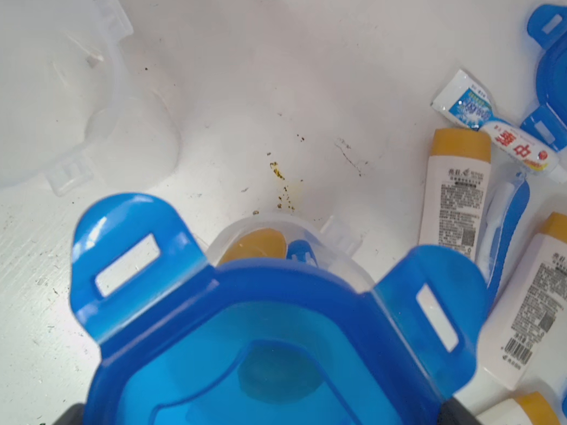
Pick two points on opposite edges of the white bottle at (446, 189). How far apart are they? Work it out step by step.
Real size: about 4.1 cm
Edges: (425, 186), (484, 196)
Size in pixels = sqrt((484 - 425)^2 + (196 - 186)^2) = 60 px
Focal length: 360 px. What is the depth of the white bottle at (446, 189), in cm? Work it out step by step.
Depth = focal length * real size / size in pixels = 360 * 4.1 / 60 = 24.6 cm
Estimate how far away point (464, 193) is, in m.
0.254
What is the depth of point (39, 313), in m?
0.268
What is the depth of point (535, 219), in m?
0.277
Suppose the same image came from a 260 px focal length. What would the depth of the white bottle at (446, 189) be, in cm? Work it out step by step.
Depth = focal length * real size / size in pixels = 260 * 4.1 / 60 = 17.8 cm
